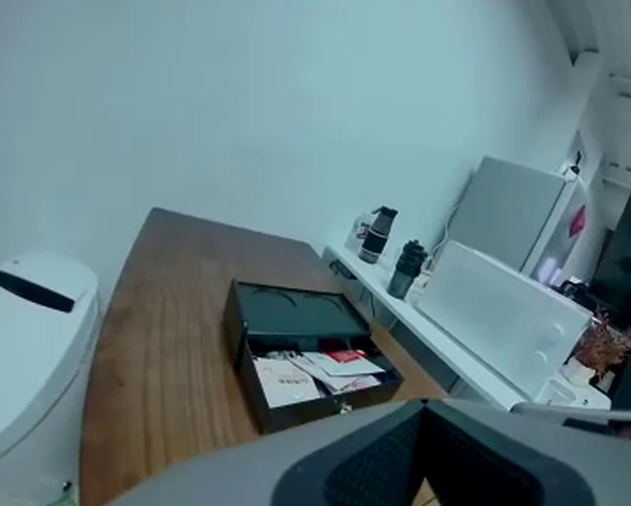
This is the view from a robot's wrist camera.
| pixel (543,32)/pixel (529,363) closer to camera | pixel (529,363) |
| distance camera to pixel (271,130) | 94.1 cm |
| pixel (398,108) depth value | 103.7 cm |
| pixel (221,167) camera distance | 94.3 cm |
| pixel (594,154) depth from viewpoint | 143.6 cm |
